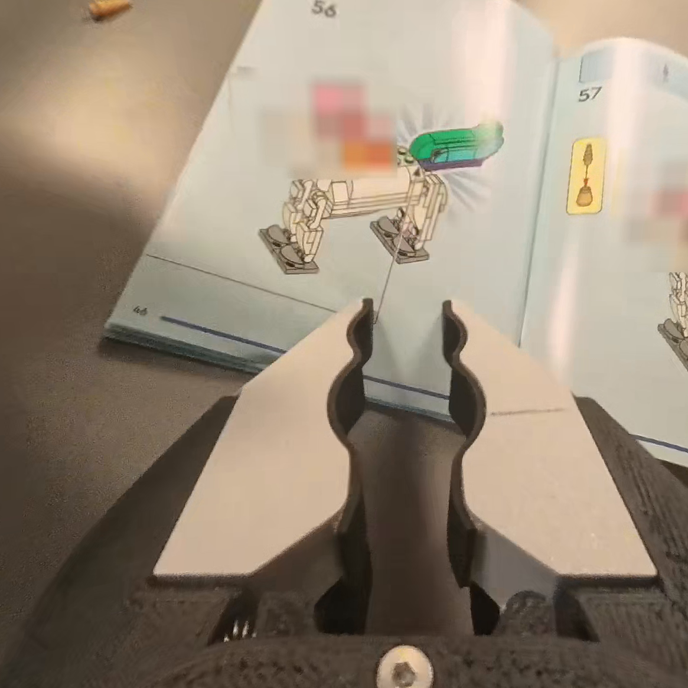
Which is more close to camera, point (53, 592) or point (20, 309)?
point (53, 592)
Is it the case that point (504, 544) lies farther from the camera than point (556, 303)? (yes/no)
no
If I'm looking through this camera, how far away is point (583, 229)? In cm, please. Digits only.
15.9
How far back from the lens is point (585, 369)? In cm, please. Digits only.
14.7
Can you measure point (583, 229) to point (263, 532)? In cm, please. Digits only.
14.8
Depth of point (263, 532) from the viewer? In cm, please. Digits only.
7.1
